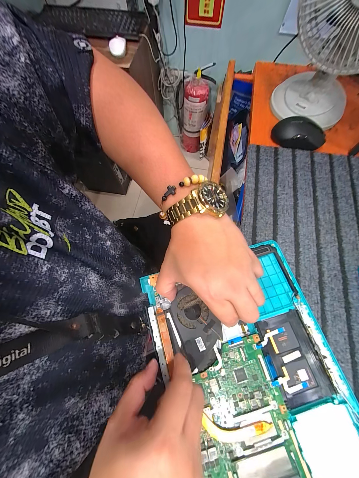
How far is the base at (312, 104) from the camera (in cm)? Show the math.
Opposite edges: (270, 99), (346, 99)
True size ≈ 16.3 cm
Size in pixels = 346 - 270 = 76 px
Focal length ≈ 170 px
Distance = focal length · true size / size in pixels = 170 · 16.3 / 76 = 36.5 cm
